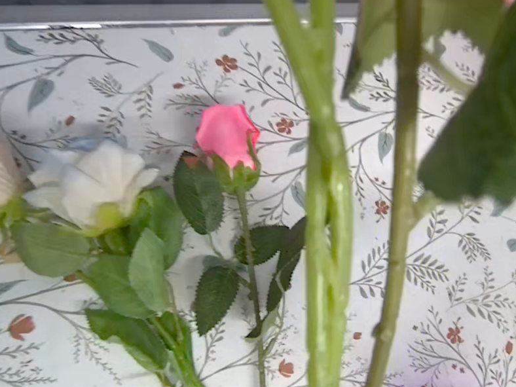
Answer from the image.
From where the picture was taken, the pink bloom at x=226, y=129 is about 317 millimeters away.
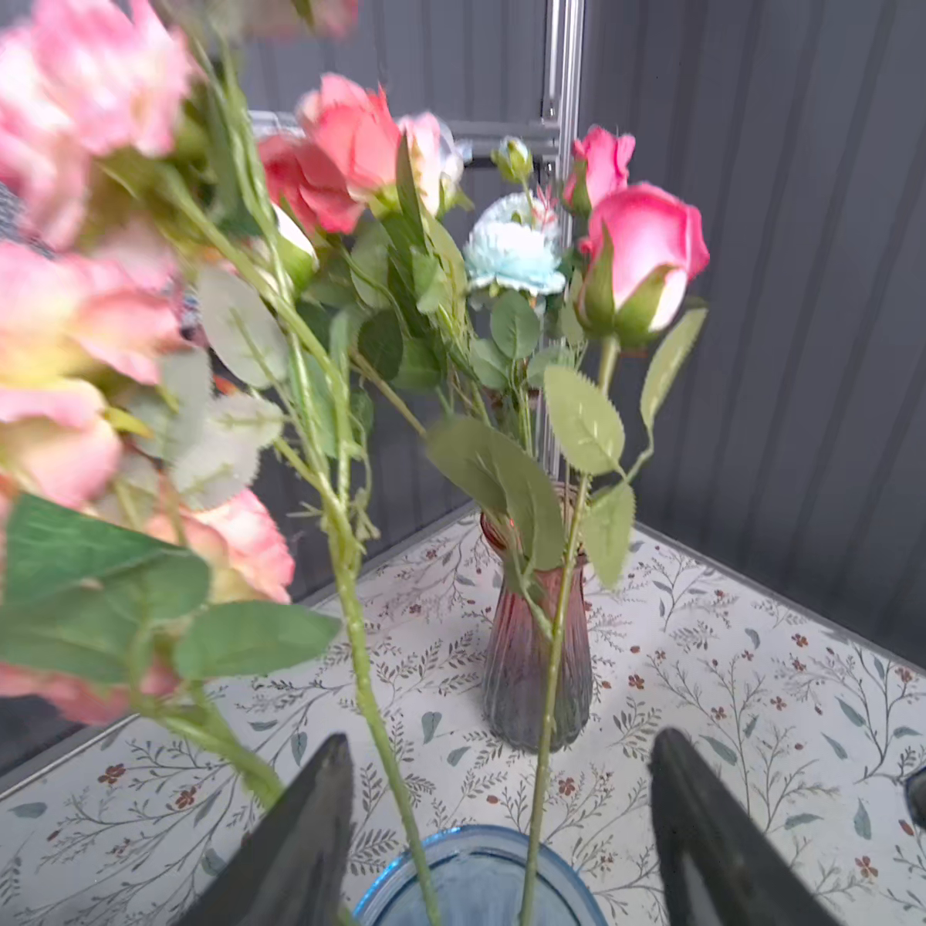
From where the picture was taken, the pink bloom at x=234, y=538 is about 156 millimeters away.
